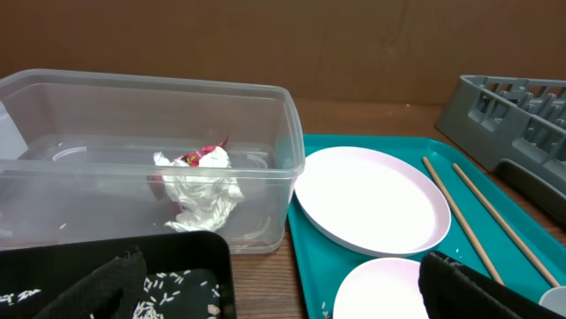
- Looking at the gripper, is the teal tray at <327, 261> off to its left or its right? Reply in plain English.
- Right, I think.
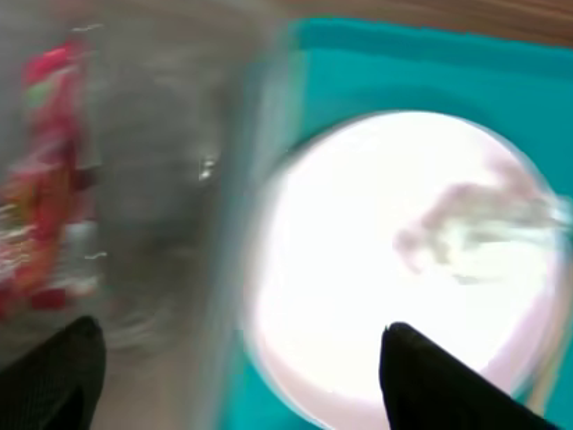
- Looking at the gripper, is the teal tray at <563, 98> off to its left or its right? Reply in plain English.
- Right, I think.
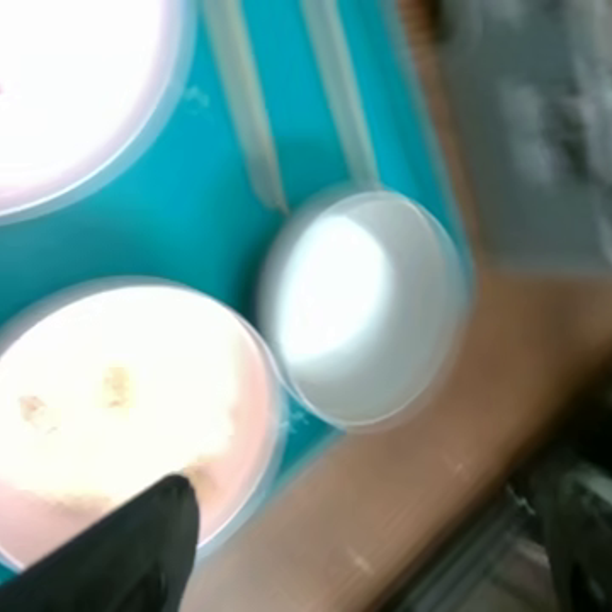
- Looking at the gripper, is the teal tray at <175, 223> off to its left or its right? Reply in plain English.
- Left, I think.
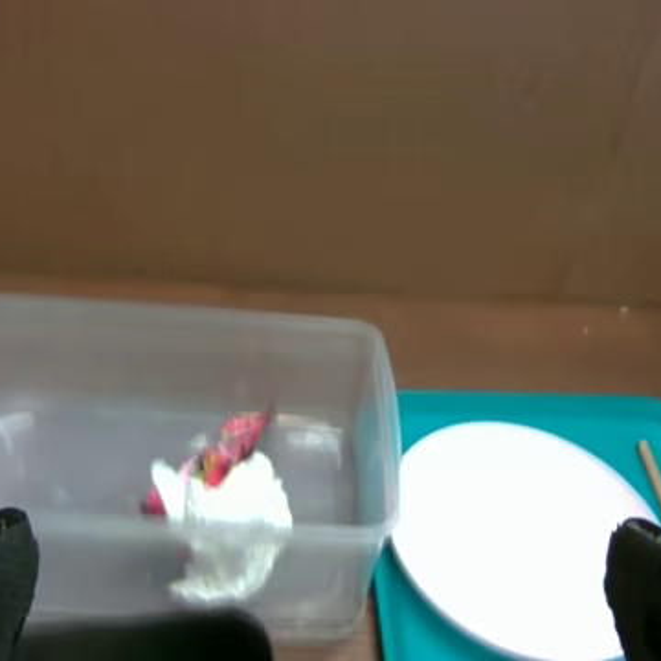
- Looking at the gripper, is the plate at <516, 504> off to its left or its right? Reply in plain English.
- Right, I think.
